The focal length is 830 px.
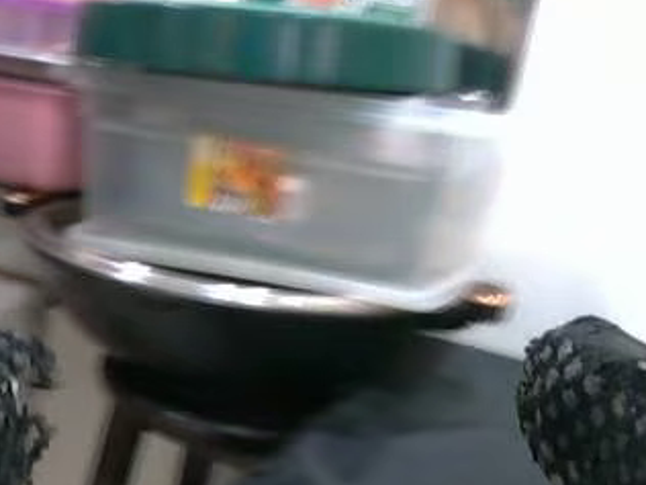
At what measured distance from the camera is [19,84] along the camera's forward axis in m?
0.74

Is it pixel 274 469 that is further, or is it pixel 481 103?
pixel 481 103

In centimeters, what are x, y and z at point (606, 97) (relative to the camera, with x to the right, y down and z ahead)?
(24.6, -12.6, 78.1)

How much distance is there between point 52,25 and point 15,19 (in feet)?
0.13

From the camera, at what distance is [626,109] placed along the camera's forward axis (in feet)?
2.55

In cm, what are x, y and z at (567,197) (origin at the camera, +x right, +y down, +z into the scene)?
(22.0, -4.0, 79.8)

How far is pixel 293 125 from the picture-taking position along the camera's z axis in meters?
0.62

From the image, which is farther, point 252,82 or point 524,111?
point 524,111

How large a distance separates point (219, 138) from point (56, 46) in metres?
0.27

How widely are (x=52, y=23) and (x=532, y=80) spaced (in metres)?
0.46

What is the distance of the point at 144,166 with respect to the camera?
674mm

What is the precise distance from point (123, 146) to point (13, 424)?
61.6 cm

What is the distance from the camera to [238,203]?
2.116 feet

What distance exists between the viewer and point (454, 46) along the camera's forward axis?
65.6 centimetres

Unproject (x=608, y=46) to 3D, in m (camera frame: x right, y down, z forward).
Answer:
(0.245, -0.170, 0.777)

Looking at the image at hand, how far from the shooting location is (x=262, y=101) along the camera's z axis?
616 mm

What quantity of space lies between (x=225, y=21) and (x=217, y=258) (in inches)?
7.05

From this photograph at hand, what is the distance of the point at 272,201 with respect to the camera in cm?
63.5

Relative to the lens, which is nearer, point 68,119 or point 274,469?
point 274,469

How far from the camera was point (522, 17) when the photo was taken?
0.79 metres

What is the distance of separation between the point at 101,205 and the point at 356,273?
0.768ft
